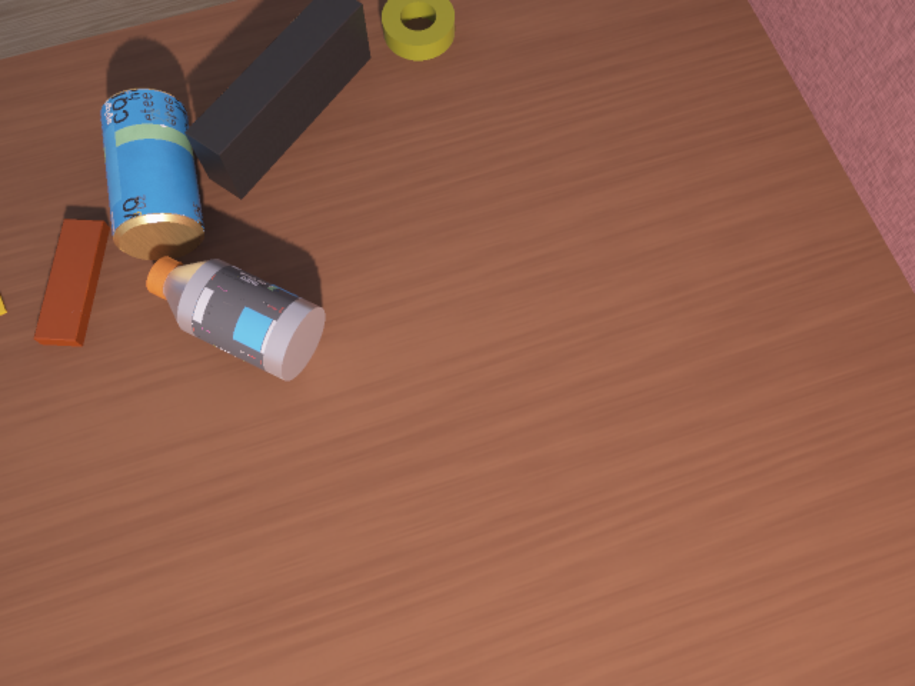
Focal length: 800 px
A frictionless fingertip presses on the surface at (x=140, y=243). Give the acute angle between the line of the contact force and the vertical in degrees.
90
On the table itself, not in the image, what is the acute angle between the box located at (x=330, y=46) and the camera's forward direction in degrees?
36
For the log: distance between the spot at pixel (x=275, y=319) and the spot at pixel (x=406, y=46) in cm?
29
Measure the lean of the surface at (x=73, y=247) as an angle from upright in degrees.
90
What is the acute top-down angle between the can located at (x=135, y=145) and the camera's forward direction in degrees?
13
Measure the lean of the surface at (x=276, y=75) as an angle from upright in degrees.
90
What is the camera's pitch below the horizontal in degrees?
70
